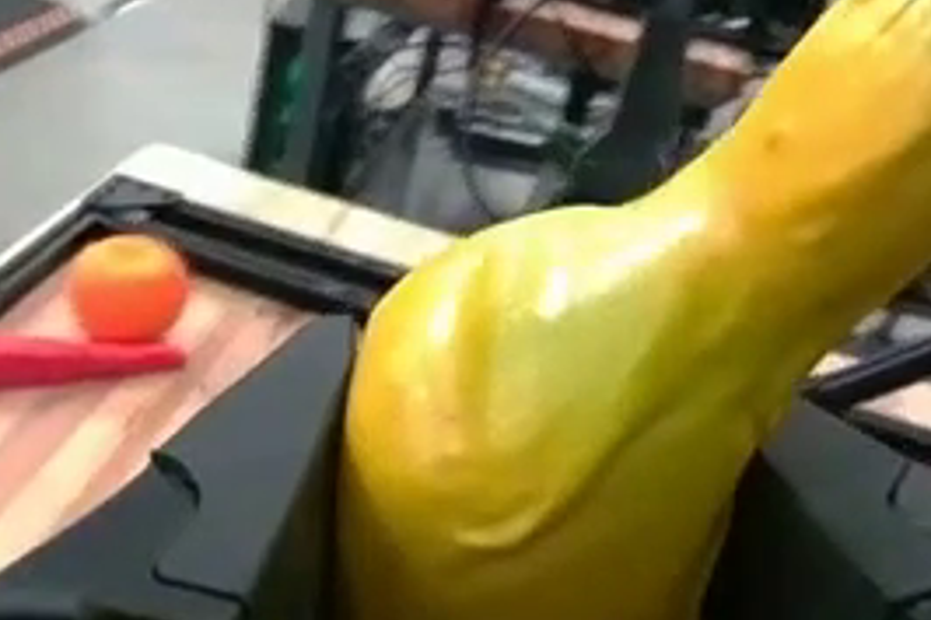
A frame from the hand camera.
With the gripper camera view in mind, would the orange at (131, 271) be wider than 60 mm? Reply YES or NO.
YES
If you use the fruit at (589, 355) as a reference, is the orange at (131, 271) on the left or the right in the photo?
left
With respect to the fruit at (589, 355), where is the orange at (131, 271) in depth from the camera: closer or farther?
farther
